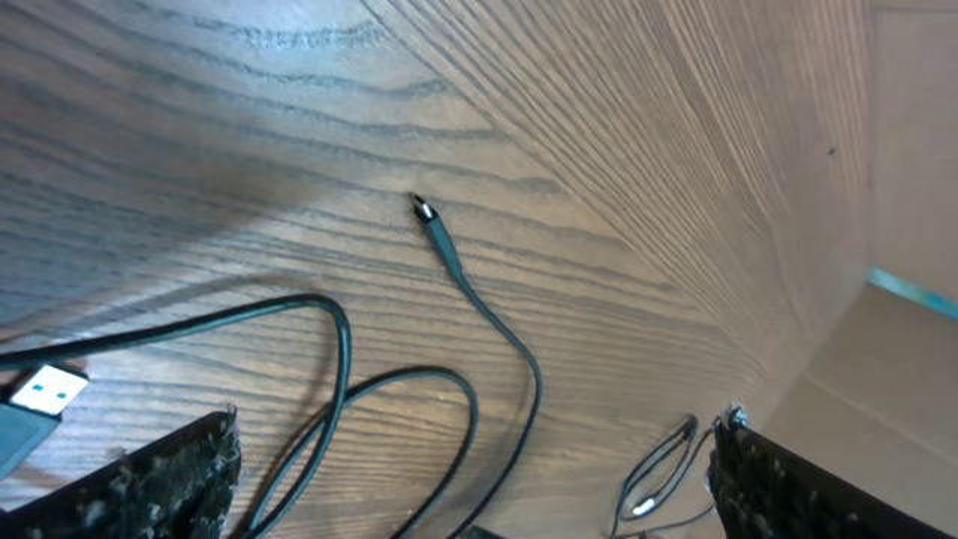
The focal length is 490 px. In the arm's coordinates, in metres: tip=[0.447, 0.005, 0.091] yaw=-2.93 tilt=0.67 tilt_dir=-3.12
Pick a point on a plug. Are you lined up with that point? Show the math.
Plug: pixel (48, 390)
Going straight down, the gripper lands at: (293, 238)
Gap right in the picture ≈ -0.075 m
Gap up in the picture ≈ -0.021 m
Picture right, in the arm's axes = (cos(yaw), sin(yaw)) = (cos(-2.93), sin(-2.93)) = (-0.978, -0.210)
Picture up, in the arm's axes = (-sin(yaw), cos(yaw)) = (0.210, -0.978)
Move = gap right * picture right + gap up * picture up = -0.075 * (-0.978, -0.210) + (-0.021) * (0.210, -0.978) = (0.069, 0.036) m
Target = tip + move = (0.447, 0.005) + (0.069, 0.036) = (0.516, 0.041) m
Length of the move = sqrt(0.069^2 + 0.036^2) = 0.078 m
Lined up (within 0.02 m)? 0.078 >= 0.02, so no
